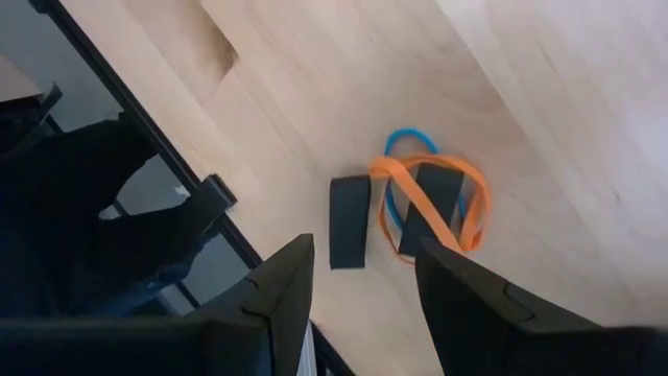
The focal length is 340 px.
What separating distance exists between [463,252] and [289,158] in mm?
108

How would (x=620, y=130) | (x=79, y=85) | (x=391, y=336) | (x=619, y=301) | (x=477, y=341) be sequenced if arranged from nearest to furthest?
1. (x=477, y=341)
2. (x=620, y=130)
3. (x=619, y=301)
4. (x=391, y=336)
5. (x=79, y=85)

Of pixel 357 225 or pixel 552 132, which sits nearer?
pixel 552 132

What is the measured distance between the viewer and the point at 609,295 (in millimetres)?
156

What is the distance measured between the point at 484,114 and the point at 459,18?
4.1 centimetres

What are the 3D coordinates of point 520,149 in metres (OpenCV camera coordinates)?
(0.081, -0.018, 0.147)

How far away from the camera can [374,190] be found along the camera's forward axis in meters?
0.184

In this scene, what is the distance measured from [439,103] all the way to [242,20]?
4.38 inches

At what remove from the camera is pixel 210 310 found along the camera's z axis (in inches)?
2.38

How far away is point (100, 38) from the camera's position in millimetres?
225

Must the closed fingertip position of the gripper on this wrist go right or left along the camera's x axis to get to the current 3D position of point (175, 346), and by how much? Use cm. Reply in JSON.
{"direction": "left", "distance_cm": 2.7}

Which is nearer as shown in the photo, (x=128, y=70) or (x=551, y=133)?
(x=551, y=133)

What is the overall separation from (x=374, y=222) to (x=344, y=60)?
8.9 cm

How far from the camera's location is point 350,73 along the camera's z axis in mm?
165

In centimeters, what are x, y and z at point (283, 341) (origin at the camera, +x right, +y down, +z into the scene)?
(-1.0, 3.0, 6.7)

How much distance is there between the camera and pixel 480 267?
0.266 ft

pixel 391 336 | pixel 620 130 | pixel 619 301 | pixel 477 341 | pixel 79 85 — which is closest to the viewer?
pixel 477 341

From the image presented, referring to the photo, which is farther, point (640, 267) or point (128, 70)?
point (128, 70)

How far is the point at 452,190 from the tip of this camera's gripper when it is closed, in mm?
61

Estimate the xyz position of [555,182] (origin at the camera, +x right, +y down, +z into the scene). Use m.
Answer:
(0.096, -0.004, 0.146)

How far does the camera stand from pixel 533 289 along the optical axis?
17.0 cm

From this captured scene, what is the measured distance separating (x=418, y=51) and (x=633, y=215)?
0.371ft

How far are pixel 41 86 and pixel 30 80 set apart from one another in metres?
0.079

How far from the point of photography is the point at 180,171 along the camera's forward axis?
0.804 ft

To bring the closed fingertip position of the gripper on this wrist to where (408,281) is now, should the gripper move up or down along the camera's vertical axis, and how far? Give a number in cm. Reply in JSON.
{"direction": "down", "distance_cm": 3.5}

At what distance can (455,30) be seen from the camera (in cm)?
13.9

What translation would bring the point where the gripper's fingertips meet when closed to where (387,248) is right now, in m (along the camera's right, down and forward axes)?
(0.020, 0.015, 0.088)
